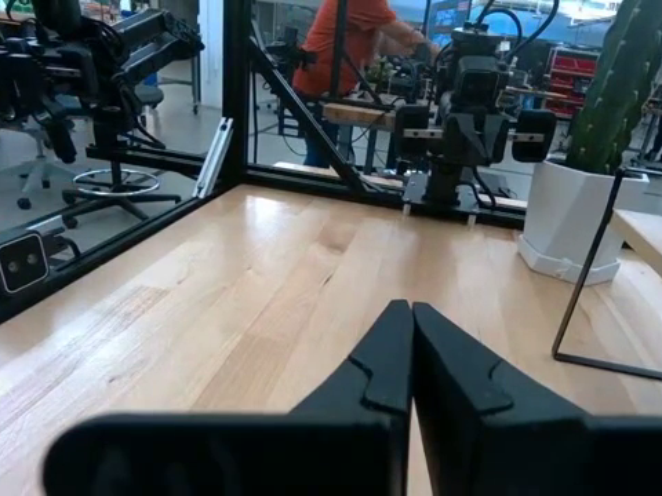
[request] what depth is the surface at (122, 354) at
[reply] I'd estimate 360 millimeters.
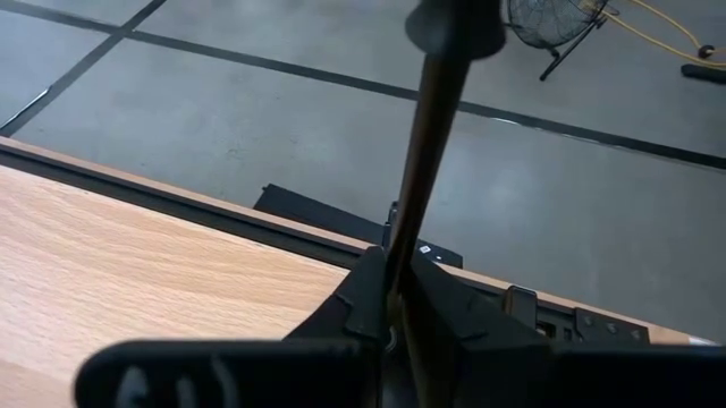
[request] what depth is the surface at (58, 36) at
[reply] I'd estimate 1883 millimeters.
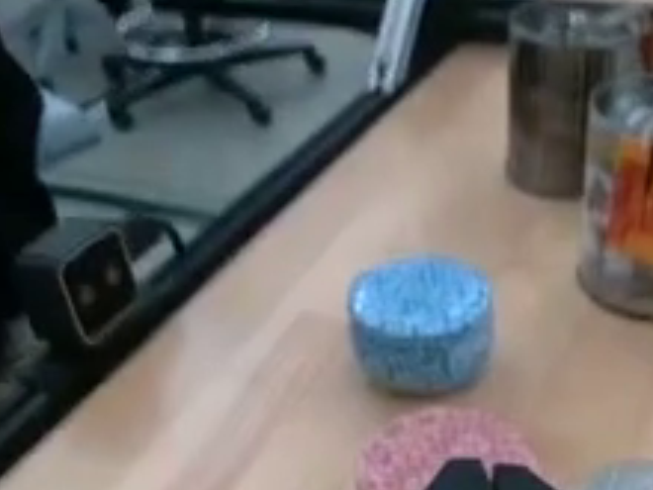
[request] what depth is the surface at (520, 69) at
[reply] I'd estimate 524 millimeters.
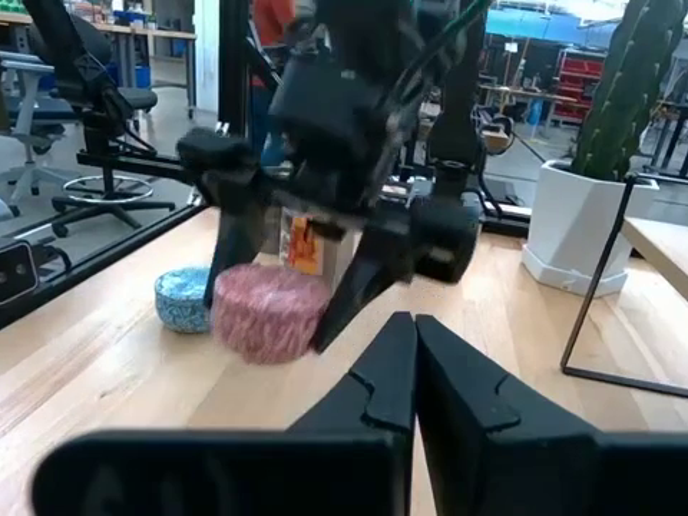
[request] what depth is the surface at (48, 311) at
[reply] I'd estimate 418 millimeters.
